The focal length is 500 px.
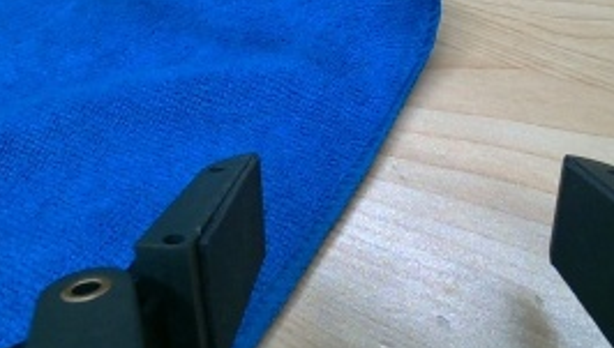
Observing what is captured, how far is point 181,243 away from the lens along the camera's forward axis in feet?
0.233

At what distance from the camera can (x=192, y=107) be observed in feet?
0.544

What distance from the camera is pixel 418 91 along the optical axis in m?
0.154

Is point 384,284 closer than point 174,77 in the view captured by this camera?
Yes

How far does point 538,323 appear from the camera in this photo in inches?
4.16

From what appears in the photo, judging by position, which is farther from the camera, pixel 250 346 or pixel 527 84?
pixel 527 84

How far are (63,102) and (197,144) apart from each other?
0.054 metres

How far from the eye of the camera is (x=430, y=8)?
0.539 ft

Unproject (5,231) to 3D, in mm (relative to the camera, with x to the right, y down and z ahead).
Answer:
(-83, 16, 150)

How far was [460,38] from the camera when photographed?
0.541 feet

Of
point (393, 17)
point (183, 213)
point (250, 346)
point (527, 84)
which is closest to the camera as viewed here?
point (183, 213)

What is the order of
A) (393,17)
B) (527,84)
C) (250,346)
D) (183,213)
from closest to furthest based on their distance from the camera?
(183,213), (250,346), (527,84), (393,17)

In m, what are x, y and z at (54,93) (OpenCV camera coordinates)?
(-0.085, -0.028, 0.182)

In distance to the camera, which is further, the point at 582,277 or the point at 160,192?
the point at 160,192

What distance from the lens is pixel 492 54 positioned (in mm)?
158

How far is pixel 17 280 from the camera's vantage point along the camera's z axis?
0.139 meters

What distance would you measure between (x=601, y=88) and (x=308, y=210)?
0.311 ft

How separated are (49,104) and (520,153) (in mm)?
152

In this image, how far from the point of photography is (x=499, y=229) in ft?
0.397

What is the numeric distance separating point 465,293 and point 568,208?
36 mm

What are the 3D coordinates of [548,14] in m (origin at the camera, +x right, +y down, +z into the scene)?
(0.084, -0.055, 0.165)

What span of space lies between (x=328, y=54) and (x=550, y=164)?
0.080 metres

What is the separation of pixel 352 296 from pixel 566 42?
11.0 centimetres
